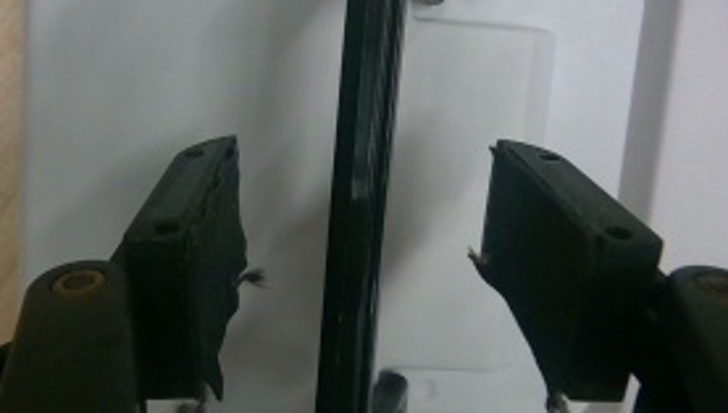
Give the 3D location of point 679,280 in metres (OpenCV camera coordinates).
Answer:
(0.038, 0.009, 0.074)

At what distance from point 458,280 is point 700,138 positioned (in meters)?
0.067

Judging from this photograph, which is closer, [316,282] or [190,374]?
[190,374]

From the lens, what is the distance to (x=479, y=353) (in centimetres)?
14.7

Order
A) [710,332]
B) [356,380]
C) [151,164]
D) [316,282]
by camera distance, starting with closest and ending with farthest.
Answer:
[710,332] → [356,380] → [151,164] → [316,282]

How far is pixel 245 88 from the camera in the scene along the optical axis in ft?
0.424

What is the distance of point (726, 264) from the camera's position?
0.461 ft

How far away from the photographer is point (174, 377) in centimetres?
7.7

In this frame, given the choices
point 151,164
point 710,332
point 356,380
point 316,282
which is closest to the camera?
point 710,332

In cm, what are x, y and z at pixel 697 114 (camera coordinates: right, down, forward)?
(8.0, -2.2, 14.2)

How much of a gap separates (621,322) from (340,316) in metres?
0.038

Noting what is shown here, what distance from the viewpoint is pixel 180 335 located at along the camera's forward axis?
7.5cm

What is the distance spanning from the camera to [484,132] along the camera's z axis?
0.455 ft

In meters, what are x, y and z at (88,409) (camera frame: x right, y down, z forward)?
(-0.026, 0.019, 0.052)

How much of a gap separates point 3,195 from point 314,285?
0.087 metres

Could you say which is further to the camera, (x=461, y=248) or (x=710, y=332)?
(x=461, y=248)

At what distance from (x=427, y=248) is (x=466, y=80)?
0.135ft

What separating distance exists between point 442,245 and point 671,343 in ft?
0.242

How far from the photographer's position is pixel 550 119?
0.453 feet

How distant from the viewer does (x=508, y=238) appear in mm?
99

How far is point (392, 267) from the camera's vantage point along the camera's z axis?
14.1 cm

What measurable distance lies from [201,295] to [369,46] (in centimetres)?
4.2

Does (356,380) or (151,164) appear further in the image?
(151,164)
